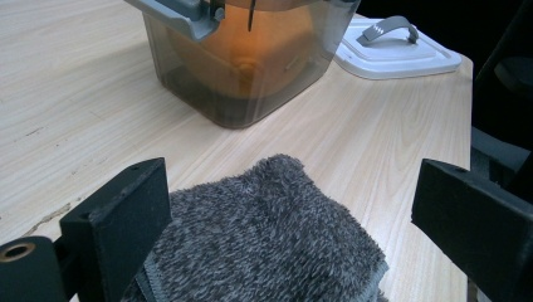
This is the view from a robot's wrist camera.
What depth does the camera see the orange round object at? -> 21.0 cm
